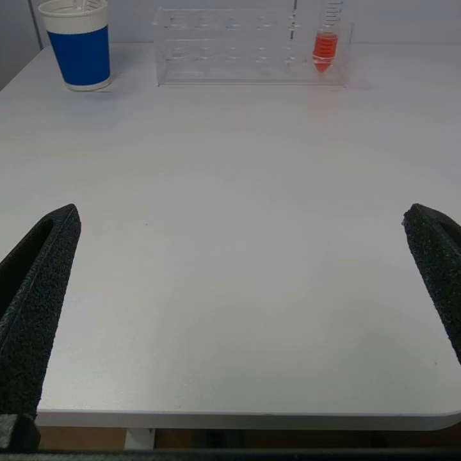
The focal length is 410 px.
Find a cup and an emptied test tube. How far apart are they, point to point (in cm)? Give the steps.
Cup: pixel (74, 24), depth ≈ 45.7 cm
Emptied test tube: pixel (324, 52), depth ≈ 50.5 cm
Offset in the image plane ≈ 29.2 cm
Depth offset = 50.5 - 45.7 = 4.8 cm
Distance = √(offset in the image plane² + depth offset²) = √(29.2² + 4.8²) = 29.6 cm
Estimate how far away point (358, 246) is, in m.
0.30
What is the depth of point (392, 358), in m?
0.23
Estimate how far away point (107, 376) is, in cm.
22.4
